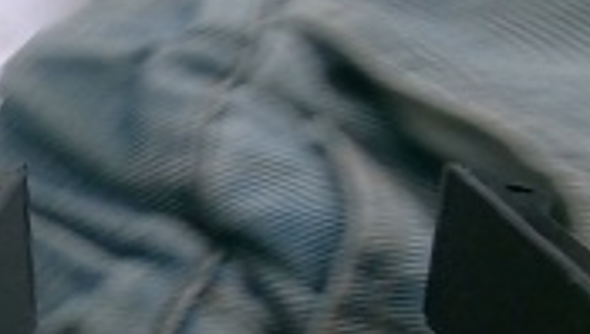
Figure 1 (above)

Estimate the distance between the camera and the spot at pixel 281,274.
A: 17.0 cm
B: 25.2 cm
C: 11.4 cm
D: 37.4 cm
C
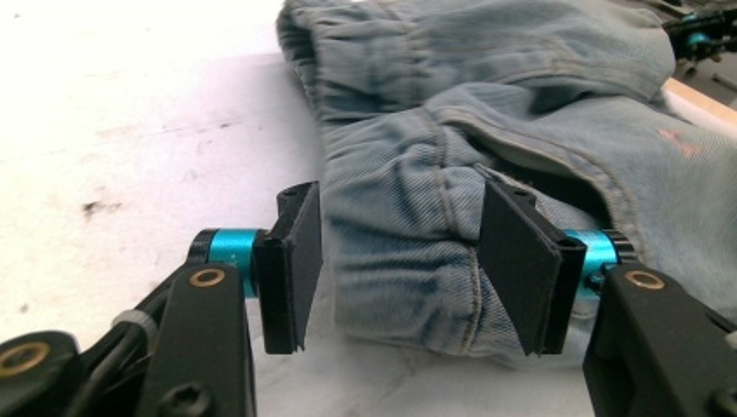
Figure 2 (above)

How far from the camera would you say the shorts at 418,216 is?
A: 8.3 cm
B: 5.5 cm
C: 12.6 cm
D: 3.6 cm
C
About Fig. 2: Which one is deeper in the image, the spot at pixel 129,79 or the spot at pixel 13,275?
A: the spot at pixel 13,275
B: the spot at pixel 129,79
B
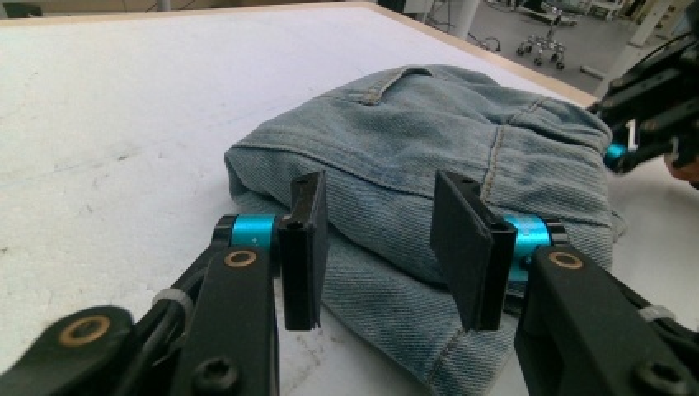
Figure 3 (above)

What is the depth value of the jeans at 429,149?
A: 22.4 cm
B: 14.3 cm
B
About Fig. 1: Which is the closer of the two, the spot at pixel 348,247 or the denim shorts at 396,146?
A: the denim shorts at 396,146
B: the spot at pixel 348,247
B
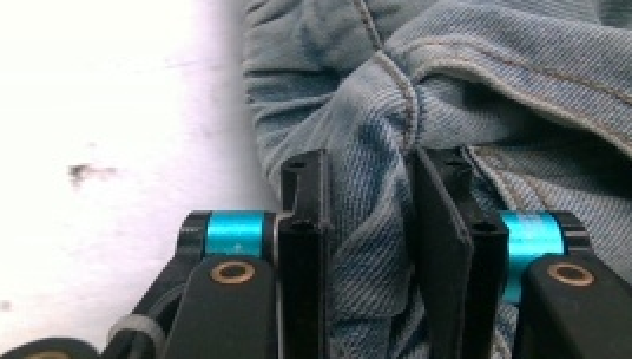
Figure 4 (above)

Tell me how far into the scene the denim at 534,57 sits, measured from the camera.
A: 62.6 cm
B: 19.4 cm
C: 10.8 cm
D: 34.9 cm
C
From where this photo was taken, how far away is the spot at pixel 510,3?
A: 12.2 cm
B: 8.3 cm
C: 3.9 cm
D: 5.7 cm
A
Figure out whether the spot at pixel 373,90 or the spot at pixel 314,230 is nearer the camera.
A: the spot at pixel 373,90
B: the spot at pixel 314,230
B
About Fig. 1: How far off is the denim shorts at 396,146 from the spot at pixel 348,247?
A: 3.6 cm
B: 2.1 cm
A
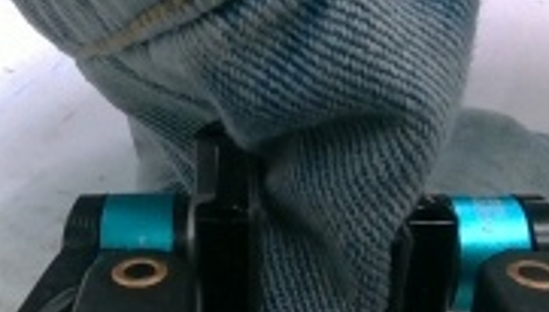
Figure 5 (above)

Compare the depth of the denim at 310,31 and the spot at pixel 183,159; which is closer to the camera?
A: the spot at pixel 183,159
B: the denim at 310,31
B
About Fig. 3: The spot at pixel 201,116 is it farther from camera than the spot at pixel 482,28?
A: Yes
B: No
B
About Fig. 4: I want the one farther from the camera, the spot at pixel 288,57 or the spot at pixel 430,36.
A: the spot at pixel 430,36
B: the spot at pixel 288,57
B
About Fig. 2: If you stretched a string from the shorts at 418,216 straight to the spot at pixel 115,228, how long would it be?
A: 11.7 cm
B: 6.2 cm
A
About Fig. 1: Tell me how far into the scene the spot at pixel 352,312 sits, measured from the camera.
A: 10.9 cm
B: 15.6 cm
A
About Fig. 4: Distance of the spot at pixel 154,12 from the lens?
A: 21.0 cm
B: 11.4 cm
A
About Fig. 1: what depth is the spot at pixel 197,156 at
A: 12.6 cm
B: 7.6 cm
A
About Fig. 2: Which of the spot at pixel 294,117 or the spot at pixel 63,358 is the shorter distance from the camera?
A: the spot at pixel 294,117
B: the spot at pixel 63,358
B
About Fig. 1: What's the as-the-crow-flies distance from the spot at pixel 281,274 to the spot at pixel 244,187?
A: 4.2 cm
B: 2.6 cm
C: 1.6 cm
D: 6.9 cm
C
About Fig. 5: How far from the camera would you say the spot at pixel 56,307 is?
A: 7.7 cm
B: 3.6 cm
A
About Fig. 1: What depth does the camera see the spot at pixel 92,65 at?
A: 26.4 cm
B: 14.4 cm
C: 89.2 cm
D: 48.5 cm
B
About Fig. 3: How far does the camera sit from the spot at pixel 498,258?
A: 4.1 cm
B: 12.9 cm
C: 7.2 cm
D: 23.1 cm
C
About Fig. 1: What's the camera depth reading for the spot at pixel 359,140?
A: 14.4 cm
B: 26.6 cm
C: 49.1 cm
A
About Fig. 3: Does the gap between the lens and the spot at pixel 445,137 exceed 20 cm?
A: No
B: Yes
A
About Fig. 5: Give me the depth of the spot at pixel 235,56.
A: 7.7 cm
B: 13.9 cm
A
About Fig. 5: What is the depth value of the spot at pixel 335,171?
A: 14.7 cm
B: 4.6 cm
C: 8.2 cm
C
